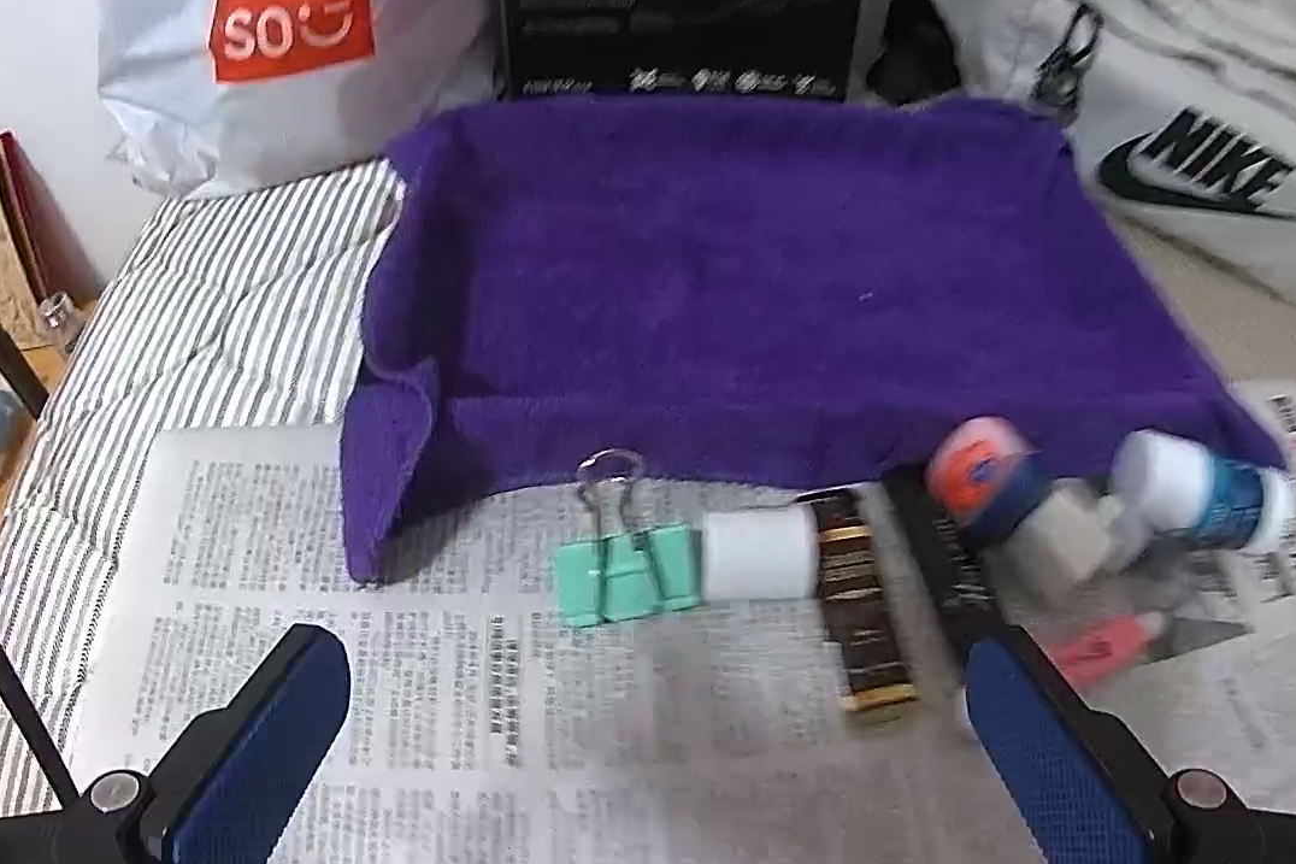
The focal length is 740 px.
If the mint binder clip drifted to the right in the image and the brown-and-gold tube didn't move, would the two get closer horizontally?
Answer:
yes
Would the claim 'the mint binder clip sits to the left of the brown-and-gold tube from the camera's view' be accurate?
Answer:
yes
